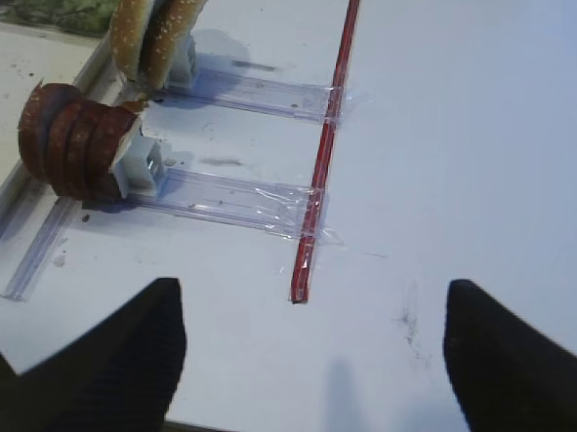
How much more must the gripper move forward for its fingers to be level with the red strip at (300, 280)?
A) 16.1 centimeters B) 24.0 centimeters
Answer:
A
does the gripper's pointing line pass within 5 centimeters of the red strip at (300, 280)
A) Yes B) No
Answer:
B
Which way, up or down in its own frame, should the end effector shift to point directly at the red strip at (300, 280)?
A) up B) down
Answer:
B
